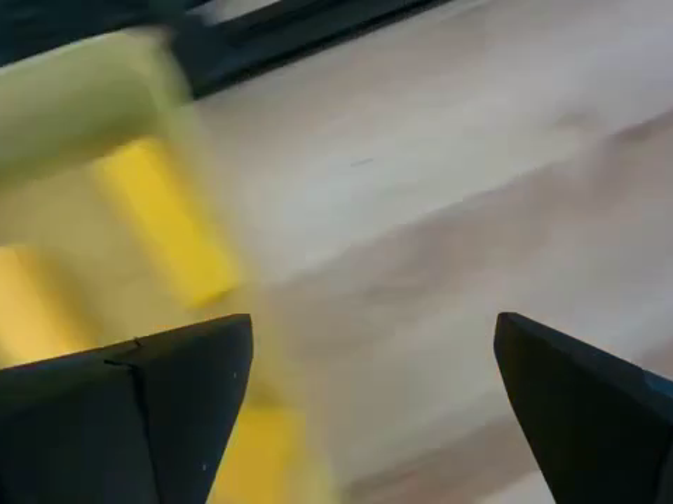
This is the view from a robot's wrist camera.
the surface at (212,151) or the surface at (105,41) nearer to camera
Options: the surface at (105,41) | the surface at (212,151)
the surface at (105,41)

How much farther into the scene does the surface at (79,25) lie than the yellow tray near (20,97)?
Options: 49 millimetres | 196 millimetres | 78 millimetres | 123 millimetres
49 millimetres

How far is the yellow tray near (20,97) away from the surface at (79,25)?
Options: 70 millimetres | 149 millimetres
70 millimetres

More than 27 millimetres between the camera and the surface at (171,408)?
Options: Yes | No
Yes

